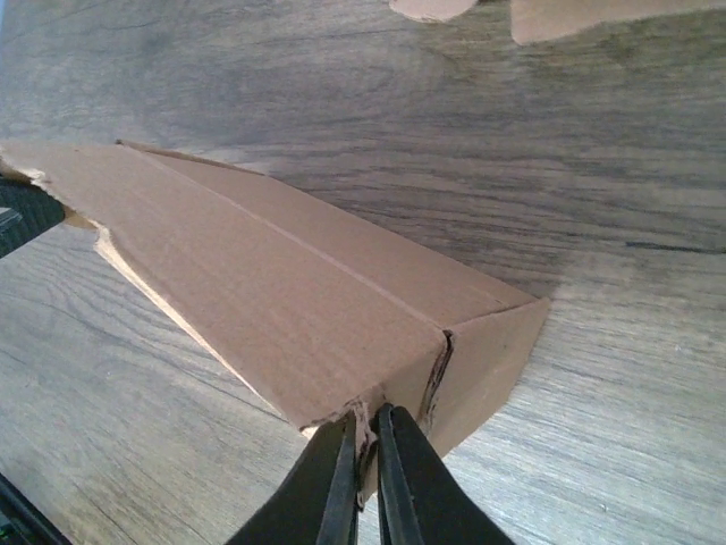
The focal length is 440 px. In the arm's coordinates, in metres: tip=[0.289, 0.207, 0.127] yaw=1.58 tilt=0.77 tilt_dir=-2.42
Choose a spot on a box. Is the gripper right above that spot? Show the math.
Box: at (284, 295)
Where the gripper would land: (440, 405)
Gap right in the picture ~ -0.024 m
Gap up in the picture ~ 0.030 m
Picture right, in the arm's axes = (cos(yaw), sin(yaw)) = (cos(1.58), sin(1.58)) = (-0.009, 1.000)
Picture up, in the arm's axes = (-sin(yaw), cos(yaw)) = (-1.000, -0.009)
Move = gap right * picture right + gap up * picture up = -0.024 * (-0.009, 1.000) + 0.030 * (-1.000, -0.009) = (-0.030, -0.024) m
Target = tip + move = (0.289, 0.207) + (-0.030, -0.024) = (0.259, 0.183) m
Distance to move = sqrt((-0.030)**2 + (-0.024)**2) = 0.038 m
Lined up (within 0.02 m)? 0.038 >= 0.02, so no
